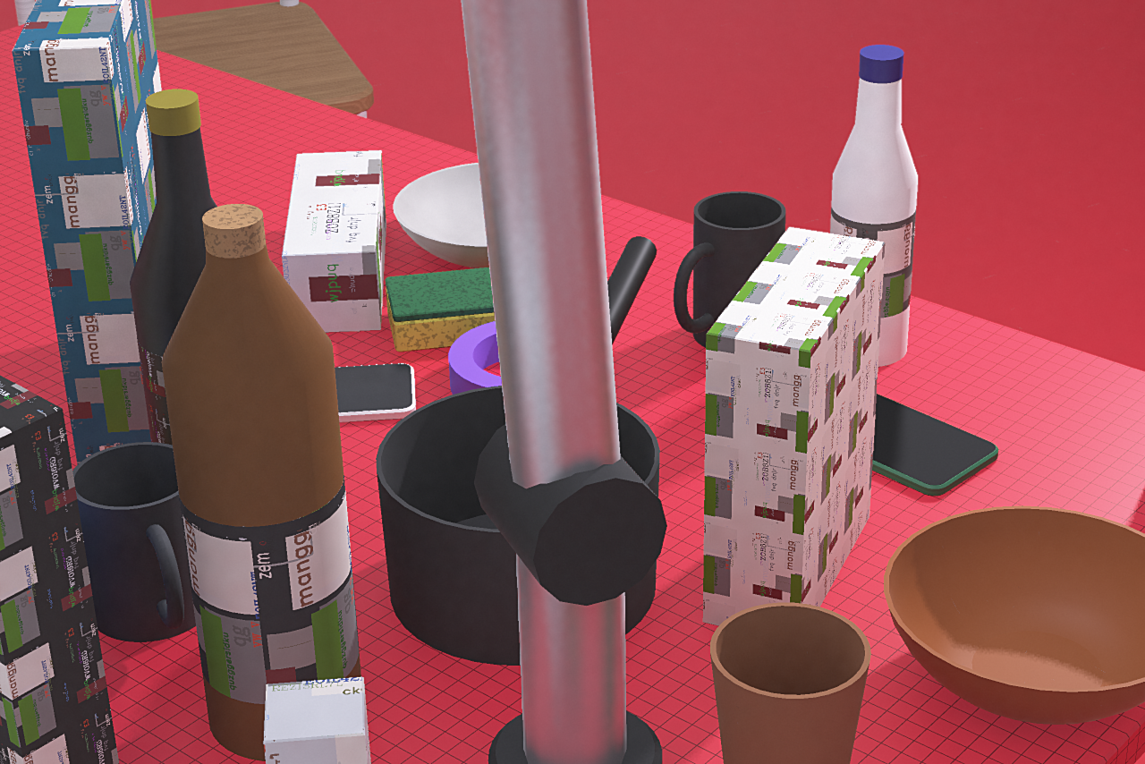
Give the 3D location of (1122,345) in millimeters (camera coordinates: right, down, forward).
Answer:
(812, -54, 3149)

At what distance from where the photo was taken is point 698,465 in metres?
1.439

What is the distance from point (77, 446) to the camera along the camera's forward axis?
1.447 meters

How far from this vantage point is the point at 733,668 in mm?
1103

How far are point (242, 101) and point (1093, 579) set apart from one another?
105.9 centimetres

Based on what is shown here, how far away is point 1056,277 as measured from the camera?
10.981 ft

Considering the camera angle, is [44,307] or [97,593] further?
[44,307]

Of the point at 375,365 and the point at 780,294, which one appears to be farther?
the point at 375,365

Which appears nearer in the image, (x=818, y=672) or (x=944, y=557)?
(x=818, y=672)

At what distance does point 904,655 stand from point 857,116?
1.371 ft

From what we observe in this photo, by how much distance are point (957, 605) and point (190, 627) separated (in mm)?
460

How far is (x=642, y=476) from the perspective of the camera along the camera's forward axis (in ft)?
4.321

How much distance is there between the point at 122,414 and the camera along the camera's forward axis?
4.715 ft

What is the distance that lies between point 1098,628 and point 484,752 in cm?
37.1

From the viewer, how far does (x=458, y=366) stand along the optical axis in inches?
59.75

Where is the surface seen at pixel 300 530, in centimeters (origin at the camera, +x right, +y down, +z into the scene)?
(-14.2, 7.7, 111.1)

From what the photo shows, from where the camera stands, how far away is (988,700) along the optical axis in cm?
115.2
